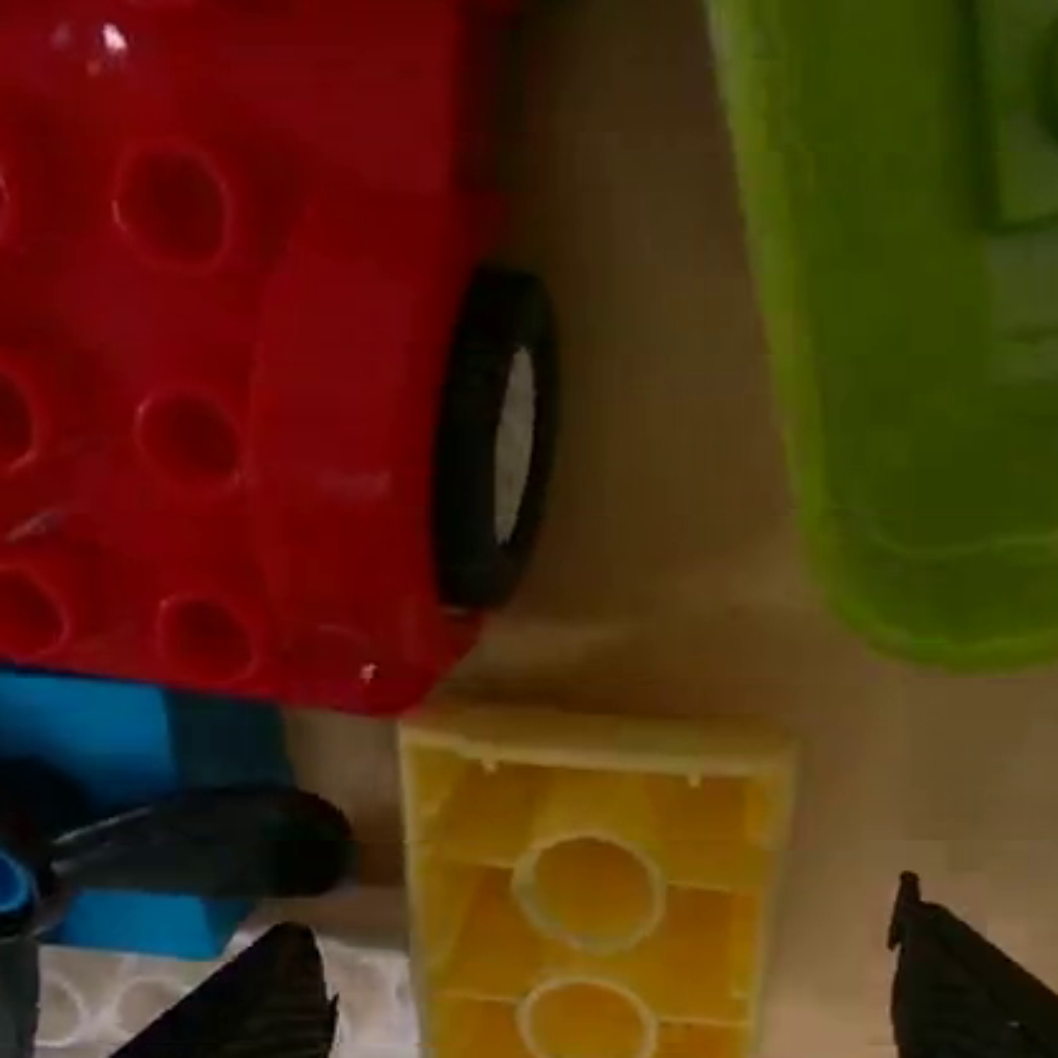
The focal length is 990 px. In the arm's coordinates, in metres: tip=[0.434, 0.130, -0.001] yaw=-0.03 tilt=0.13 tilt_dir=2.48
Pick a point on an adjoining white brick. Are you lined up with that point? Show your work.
Adjoining white brick: pixel (358, 1044)
Where the gripper would land: (608, 965)
Gap right in the picture ≈ -0.030 m
Gap up in the picture ≈ -0.021 m
Picture right, in the arm's axes = (cos(yaw), sin(yaw)) = (cos(-0.03), sin(-0.03)) = (1.000, -0.030)
Picture up, in the arm's axes = (-sin(yaw), cos(yaw)) = (0.030, 1.000)
Move = gap right × picture right + gap up × picture up = -0.030 × (1.000, -0.030) + (-0.021) × (0.030, 1.000) = (-0.031, -0.020) m
Goal = tip + move = (0.434, 0.130) + (-0.031, -0.020) = (0.403, 0.110) m
Length of the move = √((-0.031)² + (-0.020)²) = 0.037 m
Lined up (within 0.02 m)? 0.037 ≥ 0.02, so no
